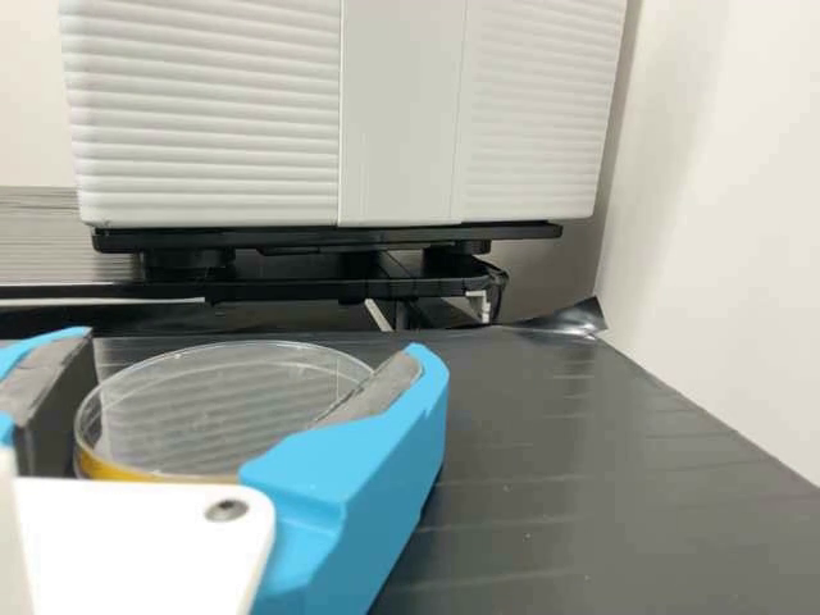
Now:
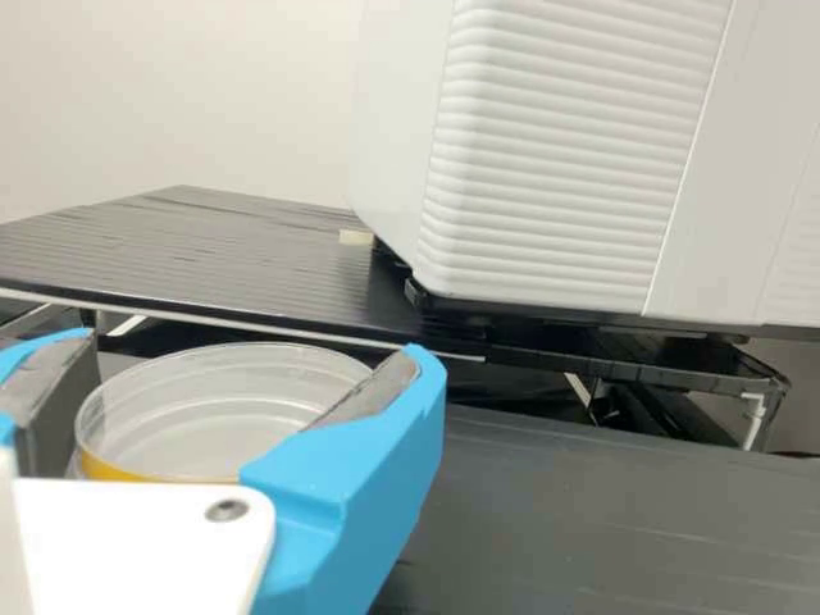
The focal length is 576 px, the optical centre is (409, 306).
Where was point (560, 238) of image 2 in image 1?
[225, 152]
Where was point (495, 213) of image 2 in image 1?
[138, 129]
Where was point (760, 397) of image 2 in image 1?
[483, 294]
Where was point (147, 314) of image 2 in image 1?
out of view
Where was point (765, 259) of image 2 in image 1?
[446, 156]
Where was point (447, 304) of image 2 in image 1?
[125, 240]
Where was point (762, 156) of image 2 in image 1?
[417, 50]
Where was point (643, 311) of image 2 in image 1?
[339, 221]
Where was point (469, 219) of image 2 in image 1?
[108, 138]
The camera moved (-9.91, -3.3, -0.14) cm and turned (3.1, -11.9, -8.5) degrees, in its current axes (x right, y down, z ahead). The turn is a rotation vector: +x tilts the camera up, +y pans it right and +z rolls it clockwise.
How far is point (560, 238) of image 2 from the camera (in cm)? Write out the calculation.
Same point in image 1: (225, 152)
Lens distortion: small
Without the rotation = (225, 152) rotated by (-3.1, 11.9, 8.5) degrees = (372, 175)
Shift in x = 372 − 560 = -188 px
Pixels from centre = 372 − 409 = -37 px
Depth = (focal length × move right − pixels from centre × move ahead) / shift = (576 × (-9.91) − (-37) × (-0.14)) / (-188) = (-5708.16 − 5.18) / (-188) = -5713.34 / (-188) = 30.4 cm
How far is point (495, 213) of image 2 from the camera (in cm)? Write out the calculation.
Same point in image 1: (138, 129)
Lens distortion: small
Without the rotation = (138, 129) rotated by (-3.1, 11.9, 8.5) degrees = (299, 147)
Shift in x = 299 − 495 = -196 px
Pixels from centre = 299 − 409 = -110 px
Depth = (focal length × move right − pixels from centre × move ahead) / shift = (576 × (-9.91) − (-110) × (-0.14)) / (-196) = (-5708.16 − 15.4) / (-196) = -5723.56 / (-196) = 29.2 cm
